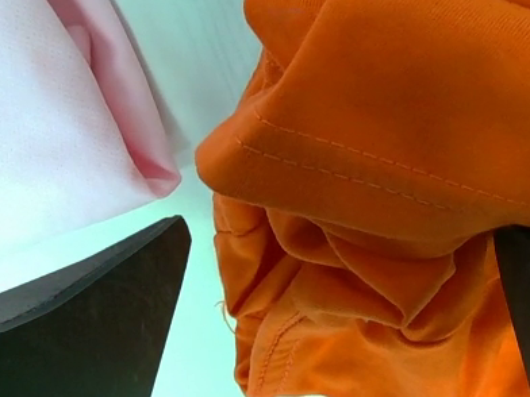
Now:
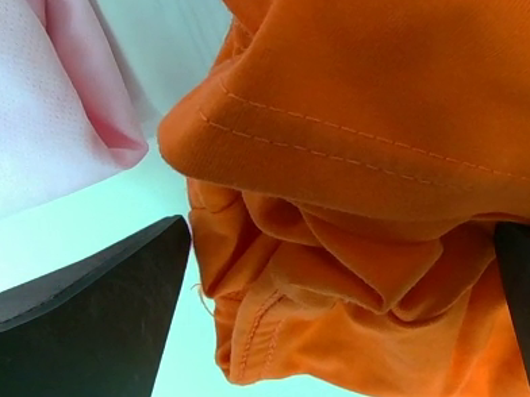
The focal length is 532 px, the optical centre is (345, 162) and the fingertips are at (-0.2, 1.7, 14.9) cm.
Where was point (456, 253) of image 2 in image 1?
[465, 275]
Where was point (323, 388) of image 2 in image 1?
out of view
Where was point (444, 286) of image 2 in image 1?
[450, 309]
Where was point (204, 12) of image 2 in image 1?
[235, 53]
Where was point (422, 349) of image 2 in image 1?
[428, 369]
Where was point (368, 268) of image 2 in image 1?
[387, 286]
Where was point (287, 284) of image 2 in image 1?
[309, 307]
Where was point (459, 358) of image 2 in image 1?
[467, 380]
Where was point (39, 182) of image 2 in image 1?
[80, 208]
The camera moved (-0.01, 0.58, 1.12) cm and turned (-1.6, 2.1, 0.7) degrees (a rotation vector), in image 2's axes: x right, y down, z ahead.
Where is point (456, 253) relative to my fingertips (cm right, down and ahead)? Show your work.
In image 1: (465, 275)
Lens distortion: too large to triangulate
Depth by eye: about 13.3 cm
Right of the camera = (x - centre x) * depth / focal length = (456 - 345) * 13.3 / 532 = 2.8 cm
Down from the camera = (y - centre y) * depth / focal length = (253 - 162) * 13.3 / 532 = 2.3 cm
From the fingertips = (right, down, depth) - fingertips = (2.8, 2.3, 13.3) - (-0.2, 1.7, 14.9) = (3.0, 0.6, -1.6) cm
Would closing now pinch that exact spot? maybe
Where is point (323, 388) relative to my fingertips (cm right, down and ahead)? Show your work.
In image 1: out of view, so can't triangulate
Depth by eye: about 22.4 cm
Right of the camera = (x - centre x) * depth / focal length = (323 - 345) * 22.4 / 532 = -0.9 cm
Down from the camera = (y - centre y) * depth / focal length = (388 - 162) * 22.4 / 532 = 9.5 cm
From the fingertips = (right, down, depth) - fingertips = (-0.9, 9.5, 22.4) - (-0.2, 1.7, 14.9) = (-0.7, 7.8, 7.5) cm
Would closing now pinch that exact spot? no
